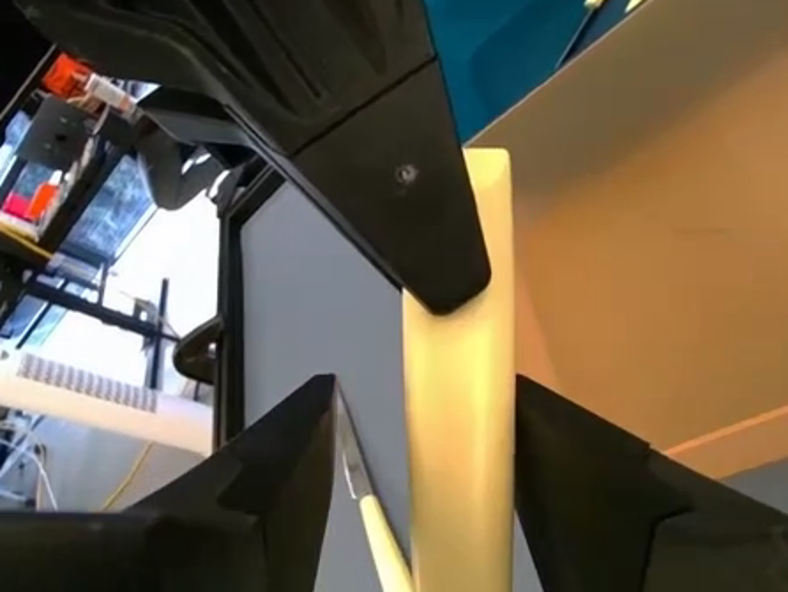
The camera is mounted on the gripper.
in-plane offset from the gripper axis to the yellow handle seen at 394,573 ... 0.7 cm right, 18.6 cm down.
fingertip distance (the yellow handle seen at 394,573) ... 23.2 cm.
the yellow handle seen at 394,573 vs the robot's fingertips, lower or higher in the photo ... Lower.
